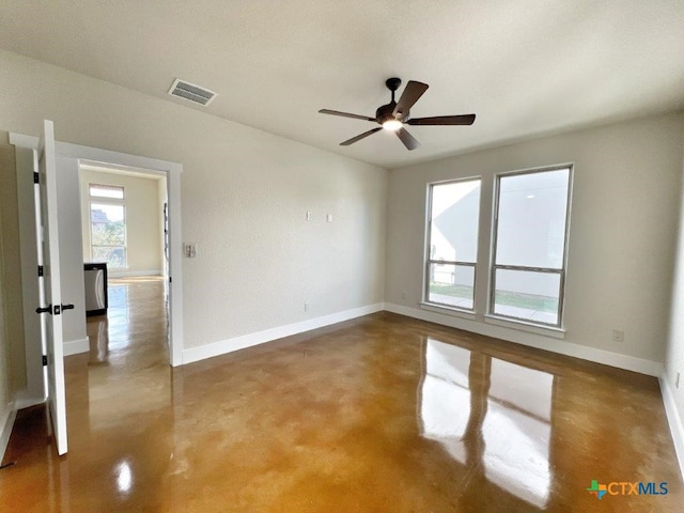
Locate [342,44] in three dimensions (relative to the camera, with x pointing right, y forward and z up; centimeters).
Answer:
(0, 200, 149)

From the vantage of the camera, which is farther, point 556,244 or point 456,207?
point 456,207

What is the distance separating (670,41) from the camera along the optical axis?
1.87m

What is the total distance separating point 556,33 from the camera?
1.84 m

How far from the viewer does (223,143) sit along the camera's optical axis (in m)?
3.29

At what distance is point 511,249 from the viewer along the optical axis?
4137 mm

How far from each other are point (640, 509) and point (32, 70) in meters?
5.02

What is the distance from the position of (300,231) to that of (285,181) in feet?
2.44

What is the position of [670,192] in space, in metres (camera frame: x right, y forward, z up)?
(3.43, 2.95, 0.66)

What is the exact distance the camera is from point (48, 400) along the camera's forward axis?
7.84ft

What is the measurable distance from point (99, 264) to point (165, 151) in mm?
3225

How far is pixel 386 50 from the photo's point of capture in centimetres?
205

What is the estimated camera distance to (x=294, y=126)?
11.4ft

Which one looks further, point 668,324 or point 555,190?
point 555,190

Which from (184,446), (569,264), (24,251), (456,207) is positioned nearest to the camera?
(184,446)

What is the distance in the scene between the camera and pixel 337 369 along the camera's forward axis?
3.10 metres

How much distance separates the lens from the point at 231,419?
7.26 feet

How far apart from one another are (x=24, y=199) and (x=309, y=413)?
9.40ft

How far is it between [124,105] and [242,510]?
11.0ft

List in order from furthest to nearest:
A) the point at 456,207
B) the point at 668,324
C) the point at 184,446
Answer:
the point at 456,207, the point at 668,324, the point at 184,446

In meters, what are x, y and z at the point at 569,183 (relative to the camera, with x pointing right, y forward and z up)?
(2.89, 3.61, 0.93)

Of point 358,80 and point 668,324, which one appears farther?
point 668,324

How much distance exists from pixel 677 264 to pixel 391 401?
310 centimetres
